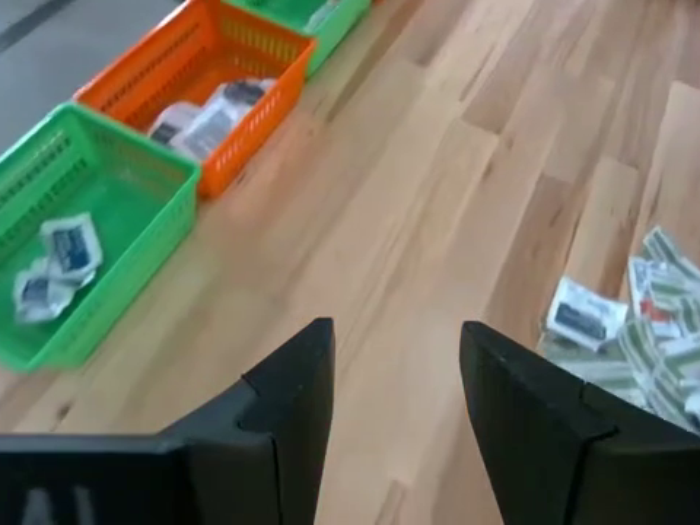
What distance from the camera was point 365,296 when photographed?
33.3 cm

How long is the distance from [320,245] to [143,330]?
132 mm

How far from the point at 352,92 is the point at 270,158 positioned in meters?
0.104

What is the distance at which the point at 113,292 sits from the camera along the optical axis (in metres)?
0.285

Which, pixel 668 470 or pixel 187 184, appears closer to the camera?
pixel 668 470

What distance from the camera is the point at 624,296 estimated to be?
34.7 centimetres

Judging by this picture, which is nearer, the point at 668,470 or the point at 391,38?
the point at 668,470

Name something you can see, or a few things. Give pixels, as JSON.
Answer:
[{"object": "orange mesh basket", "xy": [209, 88]}]

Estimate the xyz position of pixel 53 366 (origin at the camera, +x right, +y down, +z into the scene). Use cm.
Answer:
(-16.6, 5.8, 26.6)

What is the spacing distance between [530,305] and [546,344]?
0.101 ft

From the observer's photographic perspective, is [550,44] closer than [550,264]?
No

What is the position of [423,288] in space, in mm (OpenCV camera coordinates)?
(53, 18, 340)

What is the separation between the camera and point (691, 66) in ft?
1.584

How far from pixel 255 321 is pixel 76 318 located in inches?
4.12

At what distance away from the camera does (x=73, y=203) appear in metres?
0.347

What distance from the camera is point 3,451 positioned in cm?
3.4

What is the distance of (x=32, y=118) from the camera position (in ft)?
4.800

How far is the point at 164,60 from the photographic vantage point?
37.9cm
